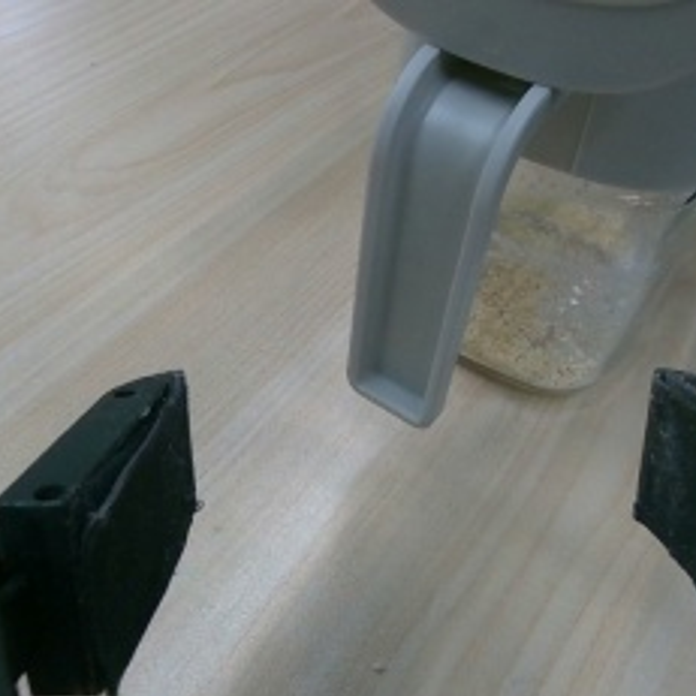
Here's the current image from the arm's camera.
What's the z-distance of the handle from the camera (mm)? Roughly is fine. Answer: approx. 102mm
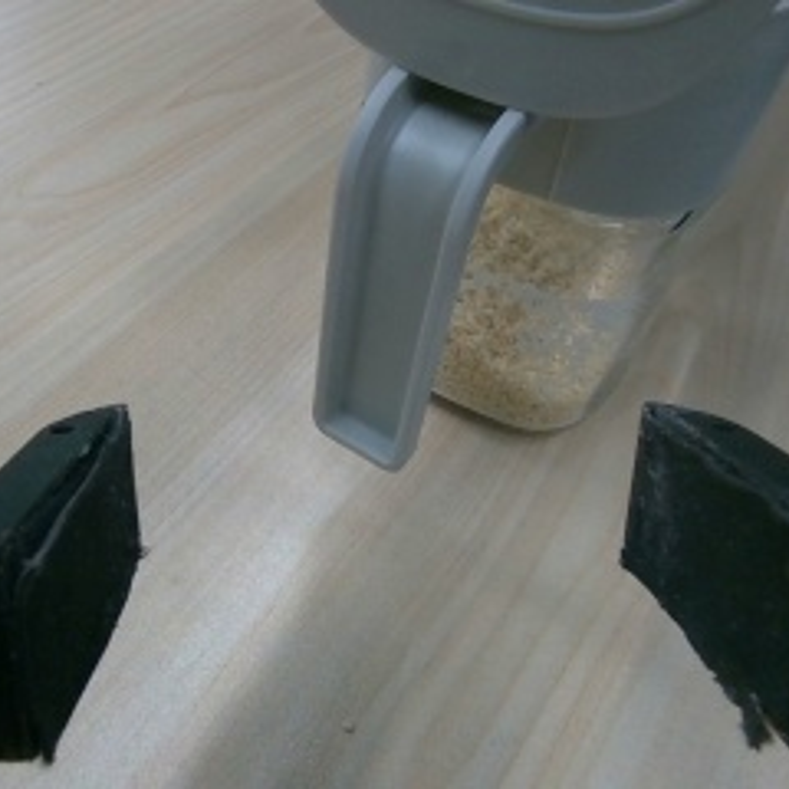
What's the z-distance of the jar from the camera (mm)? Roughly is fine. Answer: approx. 140mm
